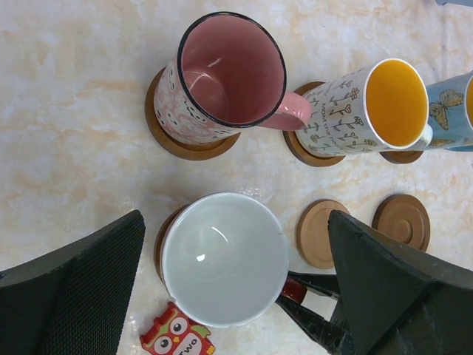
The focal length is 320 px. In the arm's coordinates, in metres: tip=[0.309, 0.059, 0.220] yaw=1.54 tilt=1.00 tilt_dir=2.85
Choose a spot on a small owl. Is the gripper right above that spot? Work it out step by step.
Small owl: at (177, 336)
Spot straight below the gripper: (164, 210)
Offset right in the picture ~ 0.014 m
Offset up in the picture ~ -0.127 m
Picture right, in the arm's axes = (cos(yaw), sin(yaw)) = (cos(1.54), sin(1.54)) = (0.031, 1.000)
Picture up, in the arm's axes = (-sin(yaw), cos(yaw)) = (-1.000, 0.031)
Move = offset right * picture right + offset up * picture up = 0.014 * (0.031, 1.000) + (-0.127) * (-1.000, 0.031) = (0.127, 0.010) m
Target = tip + move = (0.309, 0.059) + (0.127, 0.010) = (0.436, 0.069) m
Distance to move = sqrt(0.127**2 + 0.010**2) = 0.127 m
Lined up (within 0.02 m)? 0.127 >= 0.02, so no
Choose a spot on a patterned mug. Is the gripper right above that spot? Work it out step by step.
Patterned mug: at (355, 103)
Spot straight below the gripper: (164, 210)
Offset right in the picture ~ 0.152 m
Offset up in the picture ~ 0.100 m
Picture right, in the arm's axes = (cos(yaw), sin(yaw)) = (cos(1.54), sin(1.54)) = (0.031, 1.000)
Picture up, in the arm's axes = (-sin(yaw), cos(yaw)) = (-1.000, 0.031)
Move = offset right * picture right + offset up * picture up = 0.152 * (0.031, 1.000) + 0.100 * (-1.000, 0.031) = (-0.095, 0.155) m
Target = tip + move = (0.309, 0.059) + (-0.095, 0.155) = (0.214, 0.214) m
Distance to move = sqrt((-0.095)**2 + 0.155**2) = 0.182 m
Lined up (within 0.02 m)? 0.182 >= 0.02, so no
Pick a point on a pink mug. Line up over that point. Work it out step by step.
Pink mug: at (220, 95)
Spot straight below the gripper: (164, 210)
Offset right in the picture ~ 0.054 m
Offset up in the picture ~ 0.125 m
Picture right, in the arm's axes = (cos(yaw), sin(yaw)) = (cos(1.54), sin(1.54)) = (0.031, 1.000)
Picture up, in the arm's axes = (-sin(yaw), cos(yaw)) = (-1.000, 0.031)
Move = offset right * picture right + offset up * picture up = 0.054 * (0.031, 1.000) + 0.125 * (-1.000, 0.031) = (-0.123, 0.058) m
Target = tip + move = (0.309, 0.059) + (-0.123, 0.058) = (0.186, 0.117) m
Distance to move = sqrt((-0.123)**2 + 0.058**2) = 0.136 m
Lined up before the move (within 0.02 m)? 0.136 >= 0.02, so no
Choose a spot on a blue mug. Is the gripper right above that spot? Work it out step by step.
Blue mug: at (455, 101)
Spot straight below the gripper: (164, 210)
Offset right in the picture ~ 0.302 m
Offset up in the picture ~ 0.122 m
Picture right, in the arm's axes = (cos(yaw), sin(yaw)) = (cos(1.54), sin(1.54)) = (0.031, 1.000)
Picture up, in the arm's axes = (-sin(yaw), cos(yaw)) = (-1.000, 0.031)
Move = offset right * picture right + offset up * picture up = 0.302 * (0.031, 1.000) + 0.122 * (-1.000, 0.031) = (-0.113, 0.306) m
Target = tip + move = (0.309, 0.059) + (-0.113, 0.306) = (0.196, 0.365) m
Distance to move = sqrt((-0.113)**2 + 0.306**2) = 0.326 m
Lined up (within 0.02 m)? 0.326 >= 0.02, so no
